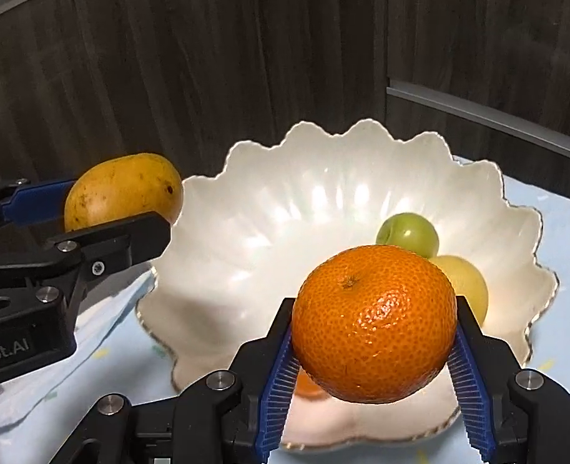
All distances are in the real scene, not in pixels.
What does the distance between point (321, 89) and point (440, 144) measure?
1.989 feet

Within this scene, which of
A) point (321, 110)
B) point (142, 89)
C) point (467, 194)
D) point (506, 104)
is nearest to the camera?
point (467, 194)

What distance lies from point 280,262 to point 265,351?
0.23 m

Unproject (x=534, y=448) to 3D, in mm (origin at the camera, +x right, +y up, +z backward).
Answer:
(41, -40, -50)

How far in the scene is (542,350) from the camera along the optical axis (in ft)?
0.74

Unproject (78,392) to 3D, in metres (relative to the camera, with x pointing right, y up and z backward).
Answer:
(-0.174, -0.128, -0.261)

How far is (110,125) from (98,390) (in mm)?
631

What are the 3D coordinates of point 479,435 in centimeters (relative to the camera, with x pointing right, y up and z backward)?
(3.9, -4.5, -6.7)

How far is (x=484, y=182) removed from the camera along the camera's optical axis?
0.28 metres

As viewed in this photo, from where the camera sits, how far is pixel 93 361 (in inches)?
11.07

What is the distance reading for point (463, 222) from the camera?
29.5 centimetres

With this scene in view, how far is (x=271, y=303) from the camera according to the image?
29.6 cm

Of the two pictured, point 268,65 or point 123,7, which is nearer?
point 123,7

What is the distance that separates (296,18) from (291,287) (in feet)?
2.31

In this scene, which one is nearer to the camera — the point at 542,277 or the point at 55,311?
the point at 55,311

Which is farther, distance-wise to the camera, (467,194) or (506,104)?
(506,104)

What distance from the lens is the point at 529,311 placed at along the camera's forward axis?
0.20 metres

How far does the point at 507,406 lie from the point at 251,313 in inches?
9.41

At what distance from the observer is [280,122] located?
3.465 ft

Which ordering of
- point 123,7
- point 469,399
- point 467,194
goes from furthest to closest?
point 123,7, point 467,194, point 469,399

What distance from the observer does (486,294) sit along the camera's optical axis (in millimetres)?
220

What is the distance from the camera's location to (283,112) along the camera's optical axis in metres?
1.01

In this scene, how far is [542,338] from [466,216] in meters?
0.12
